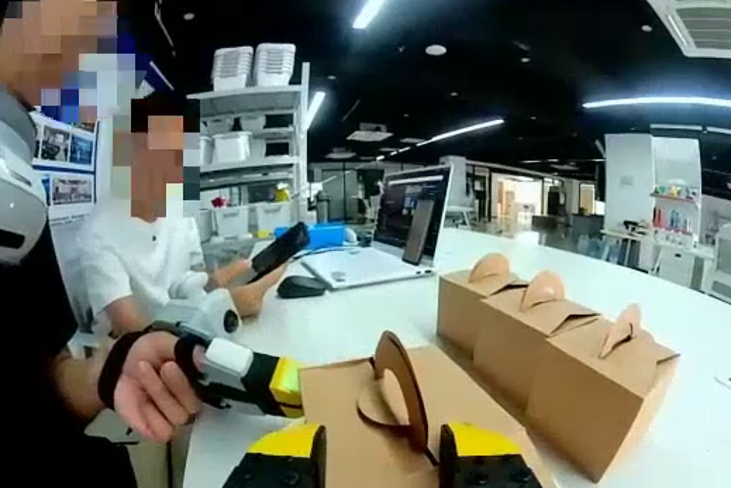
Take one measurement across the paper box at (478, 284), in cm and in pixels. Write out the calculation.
Actual span ~ 13.1 cm
Endpoints: (439, 335), (501, 255)
Span in the image = sqrt((501 - 439)**2 + (335 - 255)**2) = 101 px
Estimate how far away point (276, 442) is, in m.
0.090
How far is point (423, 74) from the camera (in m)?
2.994
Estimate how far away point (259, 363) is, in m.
0.187
